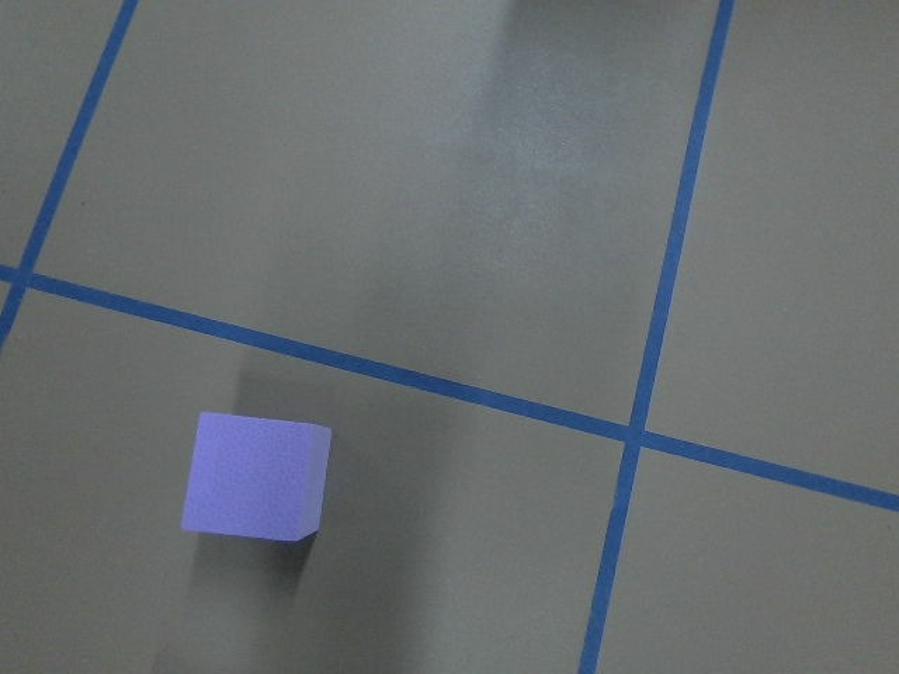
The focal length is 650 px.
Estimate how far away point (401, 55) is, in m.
0.45
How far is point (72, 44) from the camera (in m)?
0.45
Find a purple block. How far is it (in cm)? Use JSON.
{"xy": [257, 469], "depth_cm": 34.2}
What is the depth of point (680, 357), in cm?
41.9
